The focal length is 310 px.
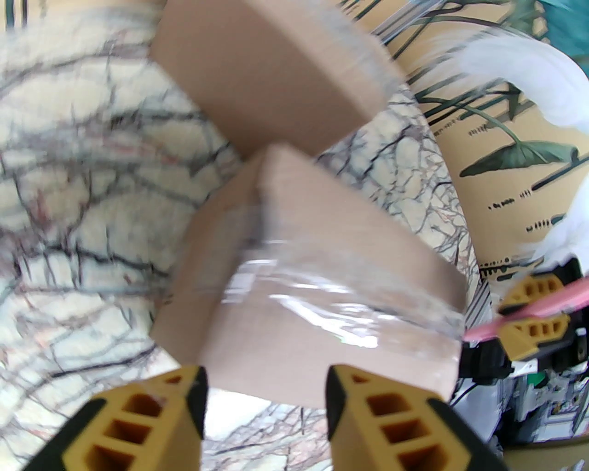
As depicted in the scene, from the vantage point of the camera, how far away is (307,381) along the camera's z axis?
149 mm

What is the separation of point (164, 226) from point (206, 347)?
179 millimetres

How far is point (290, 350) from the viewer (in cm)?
14.6

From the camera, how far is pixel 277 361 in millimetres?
144

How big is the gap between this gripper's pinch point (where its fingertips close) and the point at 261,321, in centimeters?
5.1

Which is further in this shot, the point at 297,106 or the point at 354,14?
the point at 354,14

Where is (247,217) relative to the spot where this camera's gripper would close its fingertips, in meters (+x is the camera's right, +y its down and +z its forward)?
(-0.005, -0.050, 0.068)

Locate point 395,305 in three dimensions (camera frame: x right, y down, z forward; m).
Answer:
(0.082, 0.051, 0.179)

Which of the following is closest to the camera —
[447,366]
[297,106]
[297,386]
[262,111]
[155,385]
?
[155,385]

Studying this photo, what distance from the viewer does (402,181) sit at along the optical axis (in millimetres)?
511

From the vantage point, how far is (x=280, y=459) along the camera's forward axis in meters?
0.281

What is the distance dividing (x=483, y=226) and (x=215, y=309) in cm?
76.8

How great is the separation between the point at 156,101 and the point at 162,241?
0.162 metres

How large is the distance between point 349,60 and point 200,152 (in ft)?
0.609

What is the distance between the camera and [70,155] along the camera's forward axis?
252 millimetres

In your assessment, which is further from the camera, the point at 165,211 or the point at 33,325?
the point at 165,211

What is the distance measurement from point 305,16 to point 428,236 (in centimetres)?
45.1

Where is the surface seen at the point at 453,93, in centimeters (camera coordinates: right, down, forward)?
(46.5, -33.1, 60.2)

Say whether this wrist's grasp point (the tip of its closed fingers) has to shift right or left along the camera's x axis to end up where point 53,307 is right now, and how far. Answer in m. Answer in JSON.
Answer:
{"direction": "left", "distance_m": 0.187}

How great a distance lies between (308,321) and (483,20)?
0.790 metres

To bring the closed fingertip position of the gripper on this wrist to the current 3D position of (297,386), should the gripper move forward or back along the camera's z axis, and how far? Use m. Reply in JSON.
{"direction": "forward", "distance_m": 0.055}

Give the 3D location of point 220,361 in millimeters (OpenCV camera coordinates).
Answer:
(-22, 64, 134)

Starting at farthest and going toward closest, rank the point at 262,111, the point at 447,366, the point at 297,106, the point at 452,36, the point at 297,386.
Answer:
the point at 452,36, the point at 262,111, the point at 297,106, the point at 447,366, the point at 297,386

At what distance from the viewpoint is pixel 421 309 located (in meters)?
0.191

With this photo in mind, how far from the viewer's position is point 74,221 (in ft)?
0.801

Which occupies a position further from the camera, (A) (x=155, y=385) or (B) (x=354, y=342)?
(B) (x=354, y=342)

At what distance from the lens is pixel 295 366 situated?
5.80 inches
